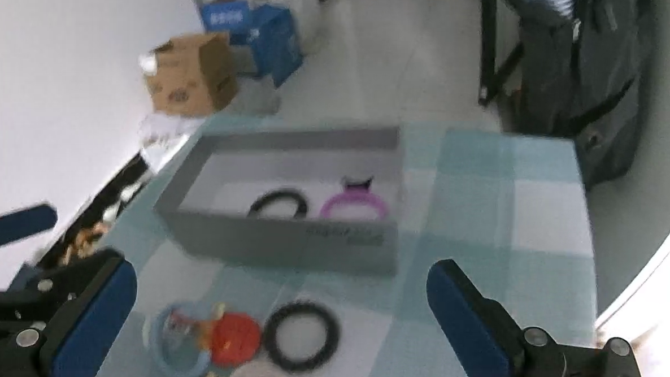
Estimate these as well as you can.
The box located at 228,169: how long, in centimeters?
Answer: About 19.0 centimeters, I think.
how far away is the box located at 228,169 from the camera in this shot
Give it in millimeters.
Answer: It's about 340 millimeters away.
